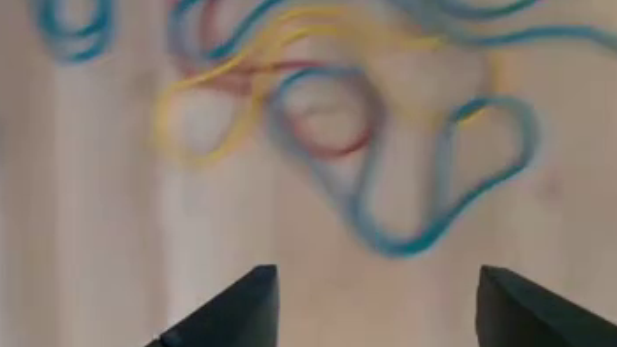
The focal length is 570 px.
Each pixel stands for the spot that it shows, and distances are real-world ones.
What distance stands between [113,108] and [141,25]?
34mm

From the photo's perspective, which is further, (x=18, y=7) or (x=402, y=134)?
(x=18, y=7)

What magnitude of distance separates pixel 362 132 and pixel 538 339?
0.14 metres

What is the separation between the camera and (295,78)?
218mm

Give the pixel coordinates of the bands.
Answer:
[355, 80]

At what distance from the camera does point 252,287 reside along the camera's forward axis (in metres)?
0.09

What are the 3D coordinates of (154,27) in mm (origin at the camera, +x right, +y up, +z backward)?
(-60, 57, -230)

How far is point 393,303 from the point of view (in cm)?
20.7

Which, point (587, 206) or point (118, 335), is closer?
point (587, 206)

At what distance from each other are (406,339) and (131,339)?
0.347ft

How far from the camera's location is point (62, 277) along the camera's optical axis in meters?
0.23

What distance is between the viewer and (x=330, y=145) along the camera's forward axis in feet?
0.70

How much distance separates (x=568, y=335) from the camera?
7.4 cm

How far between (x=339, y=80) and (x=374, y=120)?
20mm

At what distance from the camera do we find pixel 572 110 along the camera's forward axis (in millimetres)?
201

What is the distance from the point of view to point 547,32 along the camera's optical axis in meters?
0.20

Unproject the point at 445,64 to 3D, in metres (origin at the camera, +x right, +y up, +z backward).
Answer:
(0.050, 0.040, -0.210)

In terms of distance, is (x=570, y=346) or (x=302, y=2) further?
(x=302, y=2)
